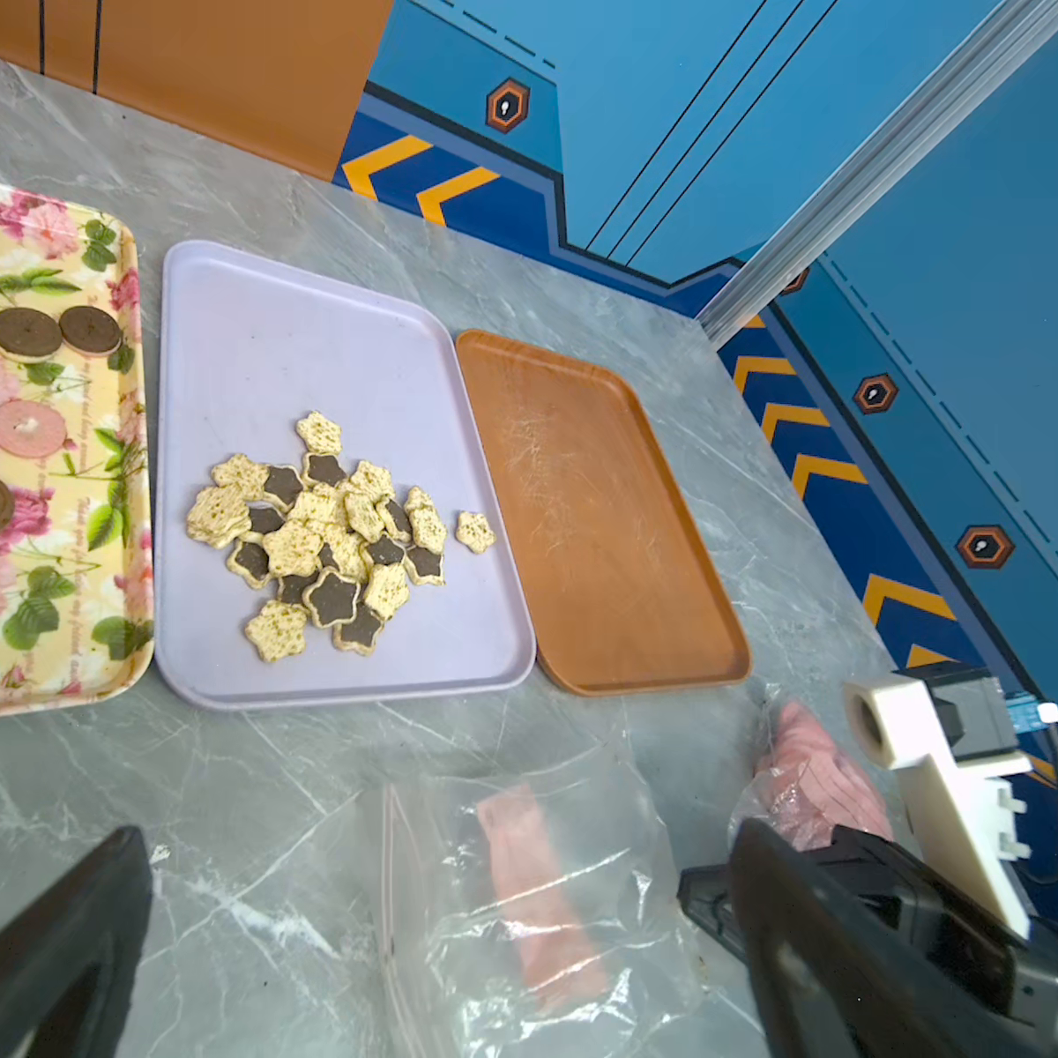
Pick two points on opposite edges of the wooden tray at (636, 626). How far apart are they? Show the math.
Real size ≈ 30.7 cm
Opposite edges: (565, 357), (653, 689)
Size in pixels = √((653 - 565)² + (689 - 357)²) = 343 px
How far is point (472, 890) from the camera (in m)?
0.292
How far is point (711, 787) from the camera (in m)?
0.406
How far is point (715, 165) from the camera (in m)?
0.678
